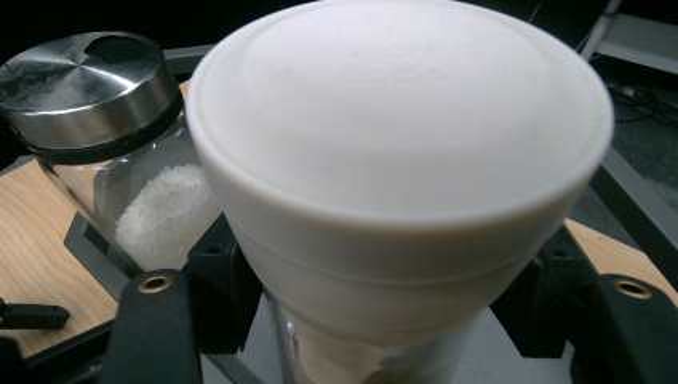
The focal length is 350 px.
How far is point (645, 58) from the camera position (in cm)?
135.9

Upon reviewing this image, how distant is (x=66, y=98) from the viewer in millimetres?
106

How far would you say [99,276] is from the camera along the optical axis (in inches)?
6.50

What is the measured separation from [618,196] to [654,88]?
77.97 inches

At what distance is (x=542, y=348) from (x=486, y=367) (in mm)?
94

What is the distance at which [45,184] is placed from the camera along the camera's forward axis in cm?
39.3

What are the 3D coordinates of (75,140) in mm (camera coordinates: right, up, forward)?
(-83, 16, 109)

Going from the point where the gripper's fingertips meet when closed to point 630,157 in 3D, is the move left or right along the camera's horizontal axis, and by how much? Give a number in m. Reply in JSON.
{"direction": "right", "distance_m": 1.150}

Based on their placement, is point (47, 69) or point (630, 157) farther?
point (630, 157)

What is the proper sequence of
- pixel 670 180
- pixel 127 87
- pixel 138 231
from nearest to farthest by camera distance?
pixel 127 87
pixel 138 231
pixel 670 180

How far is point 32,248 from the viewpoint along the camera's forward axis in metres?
0.336

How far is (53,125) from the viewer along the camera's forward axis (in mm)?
104

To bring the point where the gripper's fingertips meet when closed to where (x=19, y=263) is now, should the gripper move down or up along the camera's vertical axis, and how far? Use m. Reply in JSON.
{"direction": "down", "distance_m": 0.061}

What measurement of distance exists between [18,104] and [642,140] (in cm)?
190.6

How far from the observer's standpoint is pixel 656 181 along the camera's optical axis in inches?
50.36

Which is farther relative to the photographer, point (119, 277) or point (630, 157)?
point (630, 157)

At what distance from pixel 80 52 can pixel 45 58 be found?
0.42 inches

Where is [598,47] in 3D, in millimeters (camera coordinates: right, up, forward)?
(1084, 601, 1435)

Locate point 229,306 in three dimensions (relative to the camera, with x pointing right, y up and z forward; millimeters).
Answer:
(-23, -24, 72)

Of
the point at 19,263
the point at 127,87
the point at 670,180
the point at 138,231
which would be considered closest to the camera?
the point at 127,87

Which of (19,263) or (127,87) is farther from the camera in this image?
(19,263)

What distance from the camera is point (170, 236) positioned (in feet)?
0.511

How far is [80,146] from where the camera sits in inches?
4.39

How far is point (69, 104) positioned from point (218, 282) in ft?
0.261

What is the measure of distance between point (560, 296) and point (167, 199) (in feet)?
0.452

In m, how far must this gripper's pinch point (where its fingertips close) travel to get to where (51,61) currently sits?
0.118

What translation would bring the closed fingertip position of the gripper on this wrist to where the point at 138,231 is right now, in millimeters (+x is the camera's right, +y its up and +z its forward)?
(-94, -10, 35)
